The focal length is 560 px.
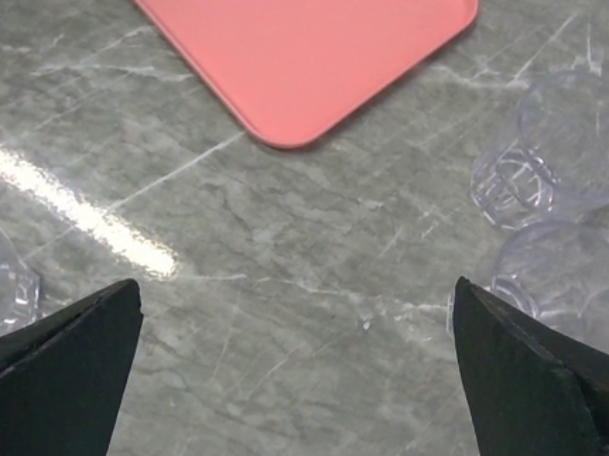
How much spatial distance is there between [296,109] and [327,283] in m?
0.124

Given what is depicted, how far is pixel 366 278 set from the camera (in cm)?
36.5

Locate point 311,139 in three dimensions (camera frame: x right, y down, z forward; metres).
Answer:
(0.005, -0.060, 0.375)

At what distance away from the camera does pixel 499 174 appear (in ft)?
1.312

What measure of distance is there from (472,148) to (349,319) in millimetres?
157

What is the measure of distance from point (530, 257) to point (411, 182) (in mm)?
98

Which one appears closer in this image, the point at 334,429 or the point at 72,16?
the point at 334,429

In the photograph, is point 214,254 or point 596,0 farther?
point 596,0

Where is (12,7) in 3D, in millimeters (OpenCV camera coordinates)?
(-205, -155, 389)

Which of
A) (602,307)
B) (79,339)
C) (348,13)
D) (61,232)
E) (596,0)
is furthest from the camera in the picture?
(596,0)

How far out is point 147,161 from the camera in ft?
1.211

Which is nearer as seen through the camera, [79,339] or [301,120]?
[79,339]

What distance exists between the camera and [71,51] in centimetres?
38.5

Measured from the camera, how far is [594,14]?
455 millimetres

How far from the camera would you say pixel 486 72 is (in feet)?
1.391

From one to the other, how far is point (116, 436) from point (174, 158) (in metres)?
0.176

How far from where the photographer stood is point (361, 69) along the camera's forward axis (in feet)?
1.331

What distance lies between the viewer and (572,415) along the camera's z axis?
0.078 metres

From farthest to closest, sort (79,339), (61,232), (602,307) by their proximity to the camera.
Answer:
1. (602,307)
2. (61,232)
3. (79,339)

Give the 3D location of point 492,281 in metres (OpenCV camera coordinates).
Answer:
(0.128, 0.037, 0.376)

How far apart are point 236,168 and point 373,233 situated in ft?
0.335

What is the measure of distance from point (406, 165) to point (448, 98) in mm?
67

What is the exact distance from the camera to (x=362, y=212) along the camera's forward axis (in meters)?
0.378
